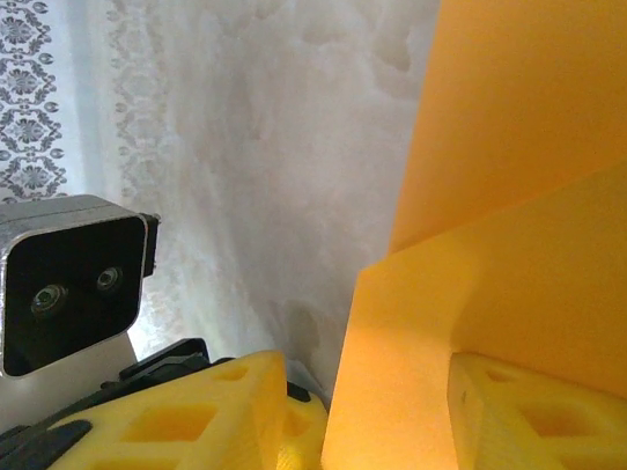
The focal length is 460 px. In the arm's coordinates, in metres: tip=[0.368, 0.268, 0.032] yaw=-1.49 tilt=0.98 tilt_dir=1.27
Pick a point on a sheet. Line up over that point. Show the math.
Sheet: at (555, 151)
Spot straight below the gripper: (402, 362)
Error right in the picture ≈ 0.028 m
Error up in the picture ≈ 0.046 m
Picture right, in the arm's axes = (cos(yaw), sin(yaw)) = (cos(-1.49), sin(-1.49)) = (0.081, -0.997)
Picture up, in the arm's axes = (-sin(yaw), cos(yaw)) = (0.997, 0.081)
Move = error right × picture right + error up × picture up = 0.028 × (0.081, -0.997) + 0.046 × (0.997, 0.081) = (0.048, -0.024) m
Goal = tip + move = (0.368, 0.268) + (0.048, -0.024) = (0.416, 0.244) m
Distance to move = √(0.048² + (-0.024)²) = 0.054 m
Lined up before moving (within 0.02 m)? 0.054 ≥ 0.02, so no
